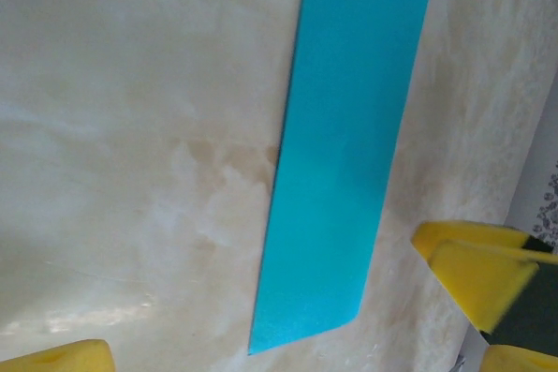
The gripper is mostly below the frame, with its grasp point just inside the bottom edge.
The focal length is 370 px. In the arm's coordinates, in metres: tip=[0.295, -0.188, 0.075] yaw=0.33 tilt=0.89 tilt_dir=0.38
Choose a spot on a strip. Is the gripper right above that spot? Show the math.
Strip: at (342, 158)
Spot straight below the gripper: (159, 278)
Error right in the image ≈ 0.110 m
Error up in the image ≈ 0.024 m
Image right, in the arm's axes = (cos(yaw), sin(yaw)) = (cos(0.33), sin(0.33)) = (0.946, 0.324)
Image up, in the arm's axes = (-sin(yaw), cos(yaw)) = (-0.324, 0.946)
Move = error right · image right + error up · image up = 0.110 · (0.946, 0.324) + 0.024 · (-0.324, 0.946) = (0.096, 0.058) m
New position = tip + move = (0.295, -0.188) + (0.096, 0.058) = (0.391, -0.130) m
Distance to move = √(0.096² + 0.058²) = 0.112 m
Lined up (within 0.02 m)? 0.112 ≥ 0.02, so no
